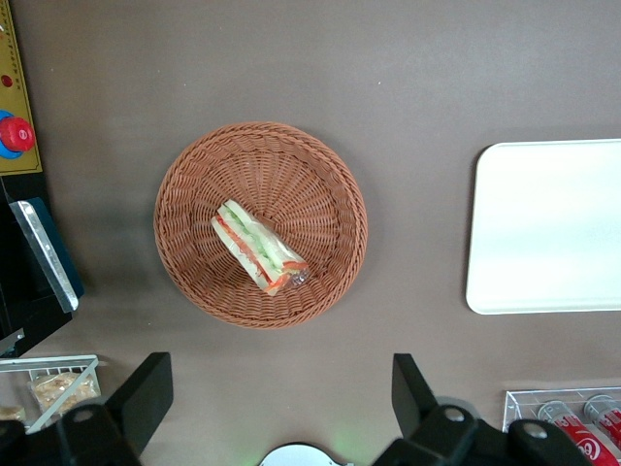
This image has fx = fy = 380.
**Please state where the sandwich is relative to the camera as three numbers (x, y, z) in mm, using axes x right, y down, z forward.**
(-70, 14, 477)

